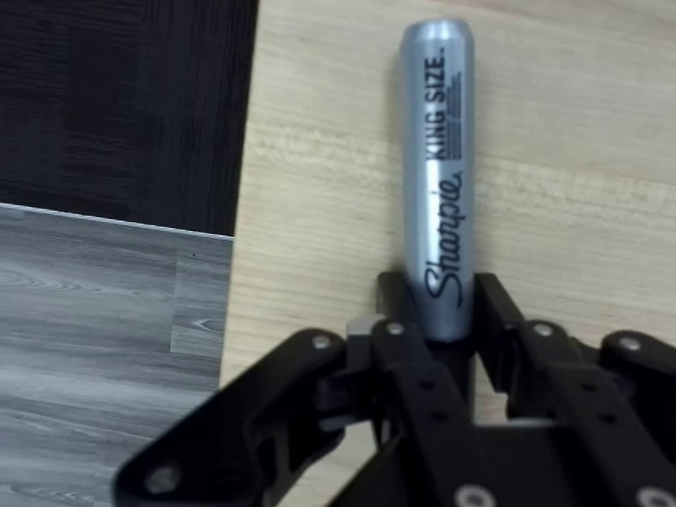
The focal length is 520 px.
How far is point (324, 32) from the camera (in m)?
0.15
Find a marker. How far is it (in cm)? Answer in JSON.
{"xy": [439, 161], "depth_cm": 14.1}
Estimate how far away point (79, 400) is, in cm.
109.3
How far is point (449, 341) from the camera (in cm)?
15.4
